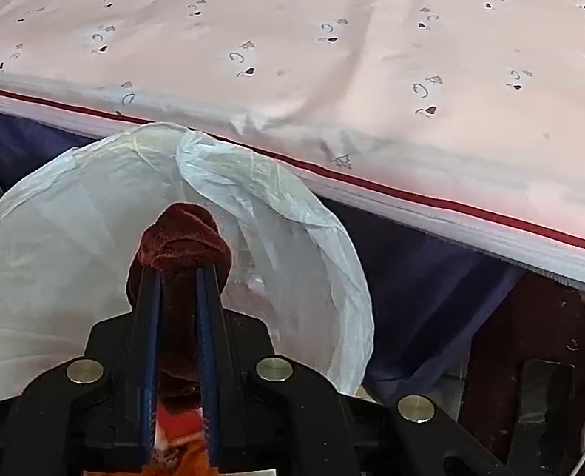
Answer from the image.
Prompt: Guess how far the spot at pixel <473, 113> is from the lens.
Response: approximately 0.255 m

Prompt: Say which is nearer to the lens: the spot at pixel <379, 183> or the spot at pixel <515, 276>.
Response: the spot at pixel <379, 183>

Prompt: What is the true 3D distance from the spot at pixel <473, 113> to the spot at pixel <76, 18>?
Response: approximately 0.344 m

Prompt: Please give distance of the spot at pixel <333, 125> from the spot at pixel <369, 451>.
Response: approximately 0.204 m

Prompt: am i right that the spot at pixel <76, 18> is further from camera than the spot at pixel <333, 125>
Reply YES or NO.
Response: YES

